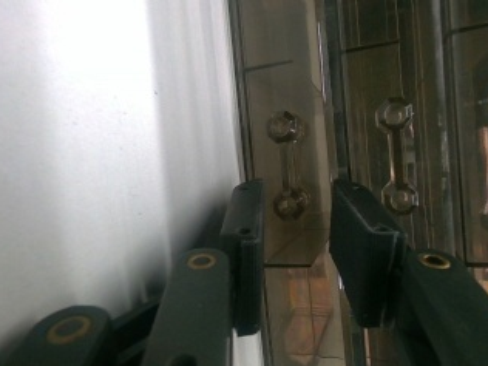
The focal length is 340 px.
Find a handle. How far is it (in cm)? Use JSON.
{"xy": [393, 111], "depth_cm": 10.6}
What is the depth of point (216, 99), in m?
0.109
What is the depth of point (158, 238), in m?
0.076
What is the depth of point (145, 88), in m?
0.075
